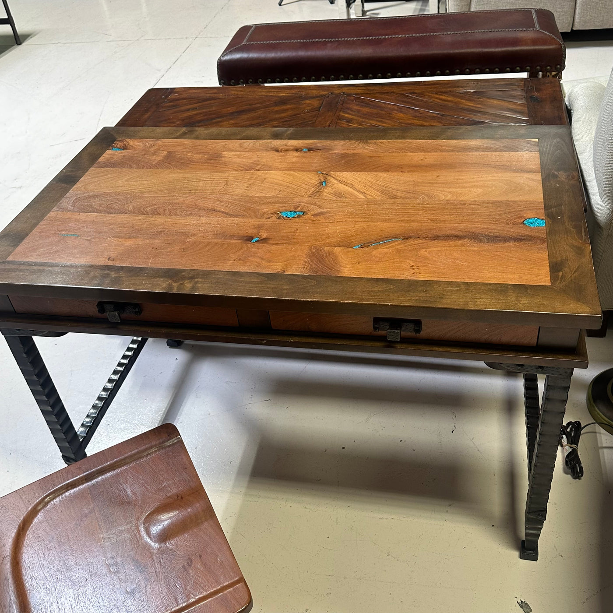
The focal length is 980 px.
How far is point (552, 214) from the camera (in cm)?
234.9
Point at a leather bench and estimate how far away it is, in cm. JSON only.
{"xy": [396, 47], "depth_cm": 353.7}
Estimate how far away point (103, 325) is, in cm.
243.2
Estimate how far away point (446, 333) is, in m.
2.27
